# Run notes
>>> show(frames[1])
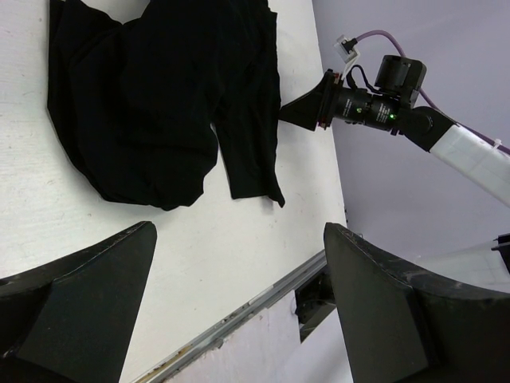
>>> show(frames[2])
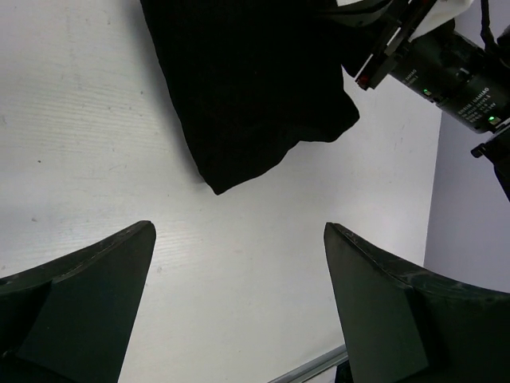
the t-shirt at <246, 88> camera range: 0.346 m
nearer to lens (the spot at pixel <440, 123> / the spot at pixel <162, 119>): the spot at pixel <162, 119>
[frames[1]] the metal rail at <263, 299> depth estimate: 0.536 m
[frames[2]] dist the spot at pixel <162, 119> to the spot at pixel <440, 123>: 0.707 m
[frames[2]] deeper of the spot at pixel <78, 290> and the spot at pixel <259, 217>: the spot at pixel <259, 217>
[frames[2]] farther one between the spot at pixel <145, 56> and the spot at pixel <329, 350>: the spot at pixel <329, 350>
